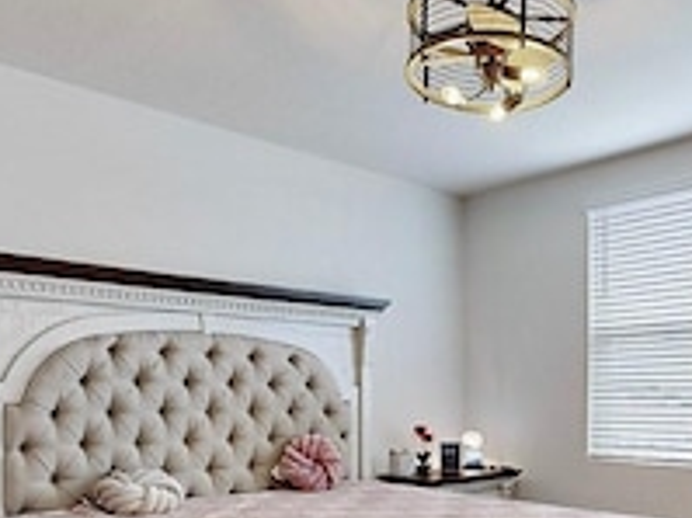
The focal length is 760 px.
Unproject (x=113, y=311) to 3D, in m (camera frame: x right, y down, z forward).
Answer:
(-0.97, 0.27, 3.51)

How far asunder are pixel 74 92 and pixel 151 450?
1560 mm

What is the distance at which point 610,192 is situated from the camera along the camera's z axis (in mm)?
4170

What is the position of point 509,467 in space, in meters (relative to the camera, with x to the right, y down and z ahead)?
(1.02, 1.29, 4.43)

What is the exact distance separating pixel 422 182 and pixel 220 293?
5.31ft

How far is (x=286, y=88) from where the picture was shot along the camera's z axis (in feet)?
11.6

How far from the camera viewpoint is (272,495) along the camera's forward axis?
3415mm

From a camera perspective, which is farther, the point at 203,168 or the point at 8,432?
the point at 203,168

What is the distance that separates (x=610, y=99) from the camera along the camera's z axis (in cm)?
340

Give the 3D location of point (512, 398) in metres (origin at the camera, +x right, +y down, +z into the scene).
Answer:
(1.05, 0.87, 4.52)

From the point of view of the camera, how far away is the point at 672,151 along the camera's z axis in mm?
3905

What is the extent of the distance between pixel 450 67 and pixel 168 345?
71.6 inches

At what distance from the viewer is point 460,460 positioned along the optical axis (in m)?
4.35

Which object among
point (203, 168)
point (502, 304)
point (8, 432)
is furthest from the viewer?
point (502, 304)

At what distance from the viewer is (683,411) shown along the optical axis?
3656 mm

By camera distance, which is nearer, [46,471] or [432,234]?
[46,471]

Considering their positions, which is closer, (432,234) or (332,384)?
(332,384)

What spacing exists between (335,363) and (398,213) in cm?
105

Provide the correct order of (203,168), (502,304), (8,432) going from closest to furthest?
(8,432)
(203,168)
(502,304)

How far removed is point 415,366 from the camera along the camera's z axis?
4.63 meters

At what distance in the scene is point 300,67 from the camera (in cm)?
331

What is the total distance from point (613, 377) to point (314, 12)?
2451 mm

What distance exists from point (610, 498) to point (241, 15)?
9.65ft
